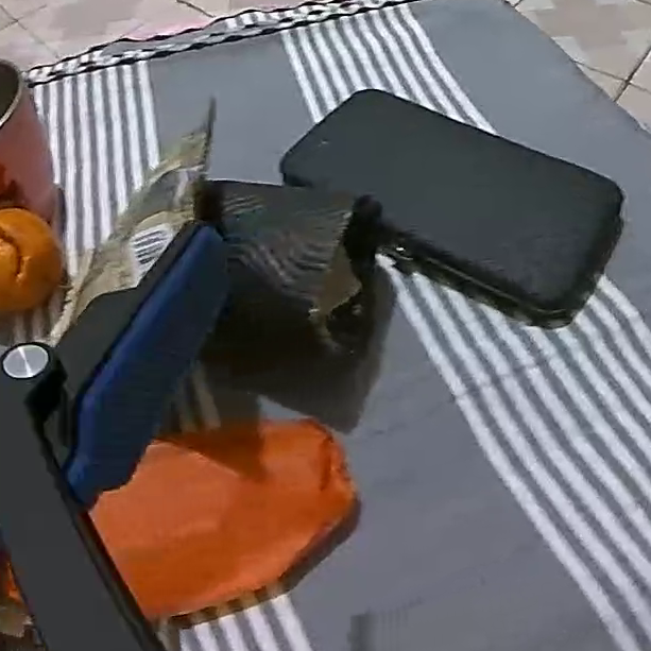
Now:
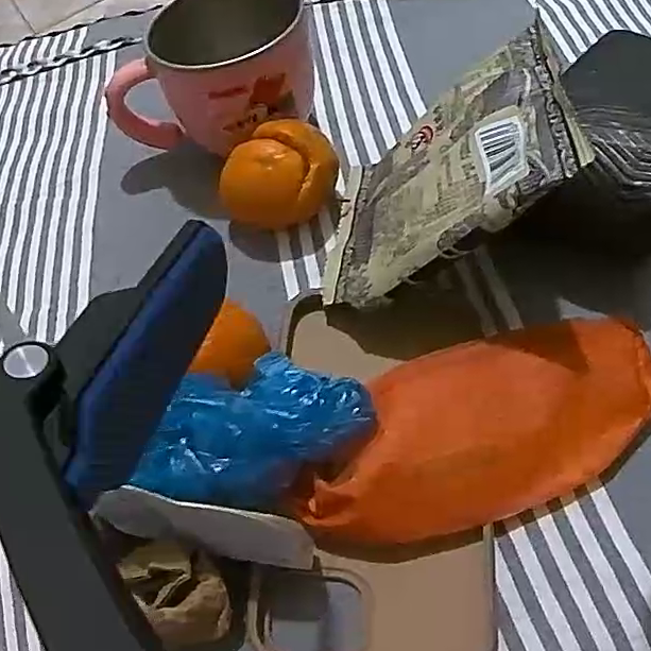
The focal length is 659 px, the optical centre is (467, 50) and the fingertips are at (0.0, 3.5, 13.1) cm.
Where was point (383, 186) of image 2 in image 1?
[90, 277]
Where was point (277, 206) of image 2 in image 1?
[2, 295]
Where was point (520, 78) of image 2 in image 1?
[176, 180]
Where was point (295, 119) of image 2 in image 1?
[22, 207]
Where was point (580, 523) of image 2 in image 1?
[260, 625]
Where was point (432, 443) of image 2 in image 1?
[105, 538]
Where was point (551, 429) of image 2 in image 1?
[222, 534]
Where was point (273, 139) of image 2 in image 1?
out of view
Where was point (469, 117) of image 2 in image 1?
[132, 221]
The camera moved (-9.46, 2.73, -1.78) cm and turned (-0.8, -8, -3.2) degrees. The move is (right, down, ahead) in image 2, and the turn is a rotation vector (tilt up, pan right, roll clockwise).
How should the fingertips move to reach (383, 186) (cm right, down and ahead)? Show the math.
Match in image 1: (90, 277)
Lens distortion: too large to triangulate
Depth by eye: about 27.0 cm
Right of the camera = (x - centre x) * depth / focal length = (383 - 467) * 27.0 / 659 = -3.4 cm
Down from the camera = (y - centre y) * depth / focal length = (186 - 50) * 27.0 / 659 = 5.6 cm
Offset = (right, down, depth) - fingertips = (-3.4, 5.6, 27.0) - (0.0, 3.5, 13.1) = (-3.4, 2.1, 13.9) cm
Between the fingers? no
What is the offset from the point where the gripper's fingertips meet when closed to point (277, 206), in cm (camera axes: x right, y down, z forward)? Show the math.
Match in image 1: (2, 295)
Lens distortion: too large to triangulate
Depth by eye: about 25.9 cm
Right of the camera: about -7.8 cm
Down from the camera: about 6.5 cm
Offset = (right, down, depth) - fingertips = (-7.8, 6.5, 25.9) - (0.0, 3.5, 13.1) = (-7.8, 3.0, 12.8) cm
Between the fingers? no
